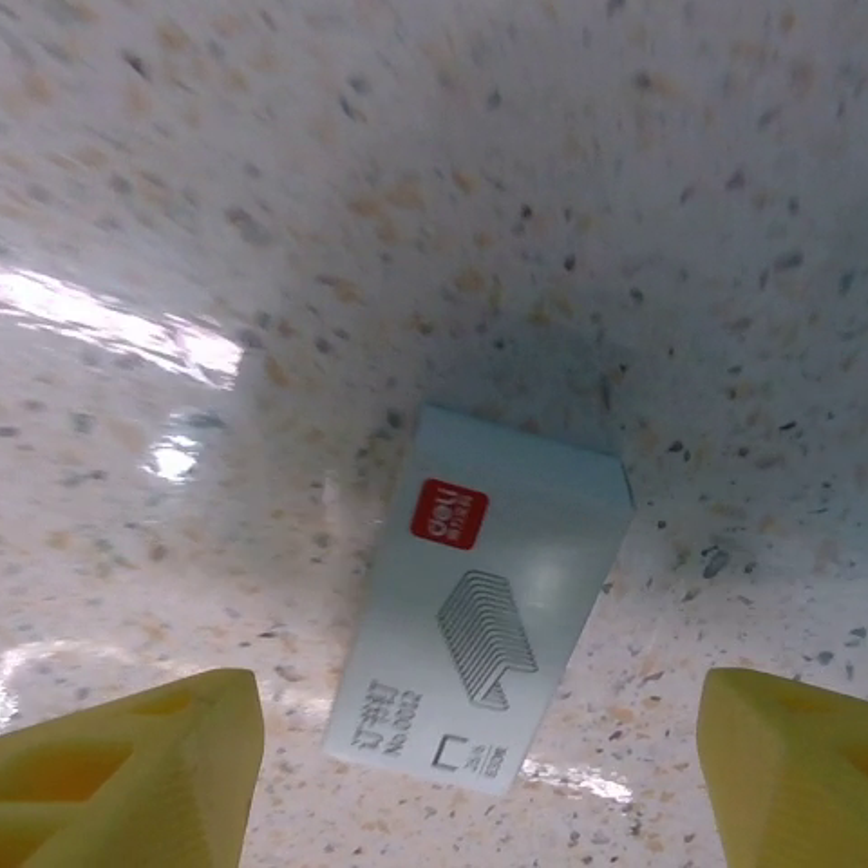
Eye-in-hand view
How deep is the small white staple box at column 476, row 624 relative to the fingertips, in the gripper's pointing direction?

8 mm.

